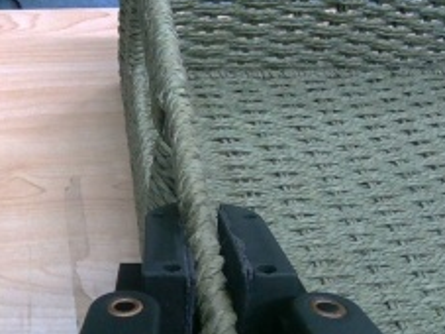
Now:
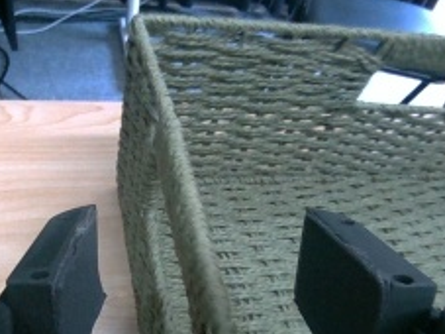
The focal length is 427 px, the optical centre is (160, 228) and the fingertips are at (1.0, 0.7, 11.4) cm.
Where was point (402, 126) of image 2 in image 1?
[424, 7]
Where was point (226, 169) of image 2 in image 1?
[232, 62]
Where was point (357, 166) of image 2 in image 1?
[374, 57]
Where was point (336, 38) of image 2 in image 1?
out of view
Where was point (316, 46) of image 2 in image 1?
out of view
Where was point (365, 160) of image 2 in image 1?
[383, 50]
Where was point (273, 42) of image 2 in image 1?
out of view
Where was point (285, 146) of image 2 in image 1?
[294, 33]
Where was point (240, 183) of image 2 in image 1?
[247, 77]
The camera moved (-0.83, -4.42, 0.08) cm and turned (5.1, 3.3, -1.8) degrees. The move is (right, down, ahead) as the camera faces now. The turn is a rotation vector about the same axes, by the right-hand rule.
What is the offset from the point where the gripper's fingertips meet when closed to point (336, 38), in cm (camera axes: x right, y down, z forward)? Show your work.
Match in image 1: out of view, so can't triangulate
Depth: about 23.5 cm
Right of the camera = (x - centre x) * depth / focal length = (336 - 160) * 23.5 / 427 = 9.7 cm
Down from the camera = (y - centre y) * depth / focal length = (38 - 228) * 23.5 / 427 = -10.5 cm
Offset = (right, down, depth) - fingertips = (9.7, -10.5, 23.5) - (1.0, 0.7, 11.4) = (8.7, -11.2, 12.1) cm
If I closed now, would that point be between the fingertips? no
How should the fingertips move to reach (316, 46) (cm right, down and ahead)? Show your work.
Match in image 1: out of view, so can't triangulate
Depth: about 23.5 cm
Right of the camera = (x - centre x) * depth / focal length = (316 - 160) * 23.5 / 427 = 8.6 cm
Down from the camera = (y - centre y) * depth / focal length = (46 - 228) * 23.5 / 427 = -10.0 cm
Offset = (right, down, depth) - fingertips = (8.6, -10.0, 23.5) - (1.0, 0.7, 11.4) = (7.6, -10.7, 12.1) cm
If I closed now, would that point be between the fingertips? no
